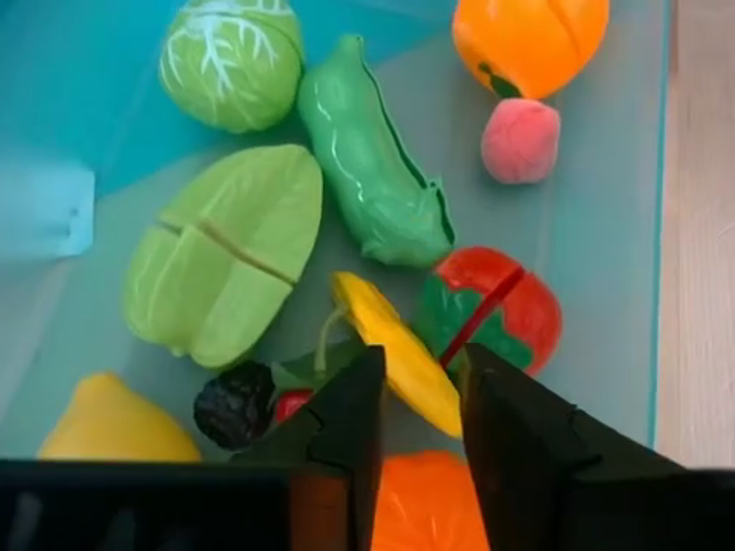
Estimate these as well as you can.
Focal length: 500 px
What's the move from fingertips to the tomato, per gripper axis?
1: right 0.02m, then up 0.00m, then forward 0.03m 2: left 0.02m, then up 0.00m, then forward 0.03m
1
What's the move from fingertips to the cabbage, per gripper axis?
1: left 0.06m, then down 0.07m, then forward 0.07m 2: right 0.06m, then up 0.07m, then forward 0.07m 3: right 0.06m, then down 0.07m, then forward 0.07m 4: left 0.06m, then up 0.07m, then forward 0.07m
4
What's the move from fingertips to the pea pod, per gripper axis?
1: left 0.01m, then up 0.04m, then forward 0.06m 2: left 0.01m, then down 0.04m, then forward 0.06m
1
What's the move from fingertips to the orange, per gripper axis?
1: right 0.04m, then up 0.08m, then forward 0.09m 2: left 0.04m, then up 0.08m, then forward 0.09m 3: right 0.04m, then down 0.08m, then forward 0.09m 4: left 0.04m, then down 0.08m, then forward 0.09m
1
